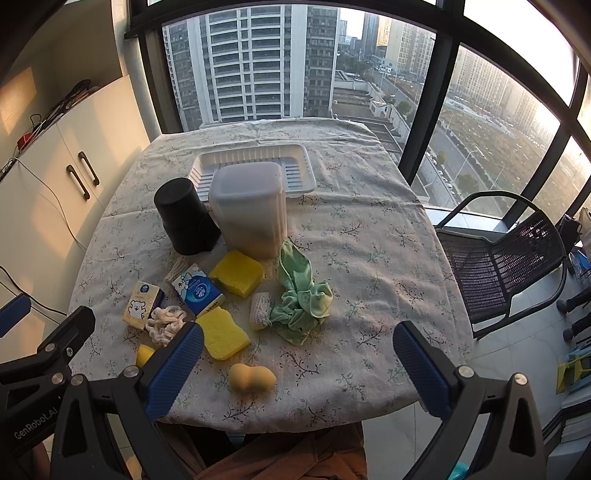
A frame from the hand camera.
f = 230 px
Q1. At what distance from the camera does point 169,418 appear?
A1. That's 213 mm.

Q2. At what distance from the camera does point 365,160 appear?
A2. That's 567 mm.

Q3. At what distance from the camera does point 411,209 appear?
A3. That's 462 mm.

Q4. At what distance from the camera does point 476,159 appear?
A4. That's 940 mm.

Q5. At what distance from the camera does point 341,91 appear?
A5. That's 864 mm.

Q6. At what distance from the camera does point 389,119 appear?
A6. That's 936 mm.

